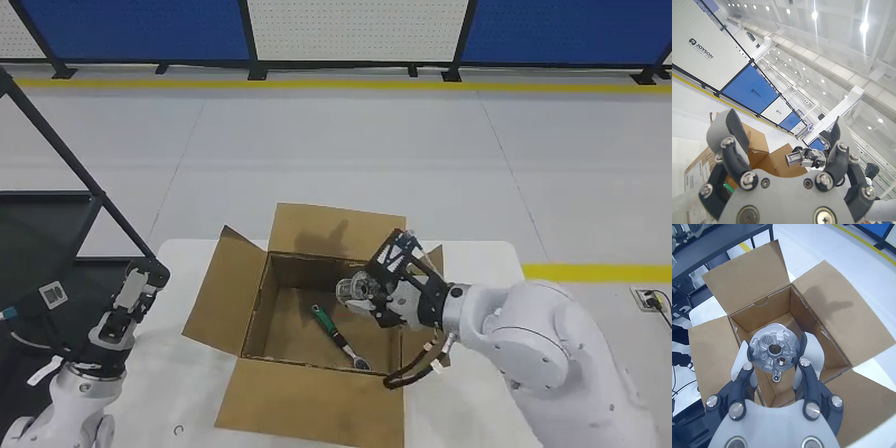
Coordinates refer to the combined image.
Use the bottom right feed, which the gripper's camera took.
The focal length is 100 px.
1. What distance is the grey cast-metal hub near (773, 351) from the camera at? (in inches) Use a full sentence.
The grey cast-metal hub near (773, 351) has a depth from the camera of 4.4 inches.
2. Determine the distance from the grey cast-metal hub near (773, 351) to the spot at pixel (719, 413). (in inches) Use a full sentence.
In the real scene, the grey cast-metal hub near (773, 351) and the spot at pixel (719, 413) are separated by 2.6 inches, point to point.
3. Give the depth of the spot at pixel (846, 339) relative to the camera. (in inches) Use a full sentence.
Relative to the camera, the spot at pixel (846, 339) sits at a depth of 10.0 inches.
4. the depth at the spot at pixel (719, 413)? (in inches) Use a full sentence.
Measured from the camera, the spot at pixel (719, 413) is 2.4 inches away.
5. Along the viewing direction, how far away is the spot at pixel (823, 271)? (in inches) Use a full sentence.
The z-distance from the camera to the spot at pixel (823, 271) is 12.0 inches.
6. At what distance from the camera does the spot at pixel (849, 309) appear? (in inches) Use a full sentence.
The spot at pixel (849, 309) sits 10.4 inches from the camera.
